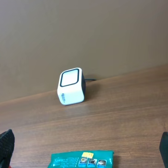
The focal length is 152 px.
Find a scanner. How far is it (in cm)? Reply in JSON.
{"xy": [71, 87], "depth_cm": 50.6}
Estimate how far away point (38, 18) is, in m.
0.558
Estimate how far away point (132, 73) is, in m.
0.588
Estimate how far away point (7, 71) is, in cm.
68.5
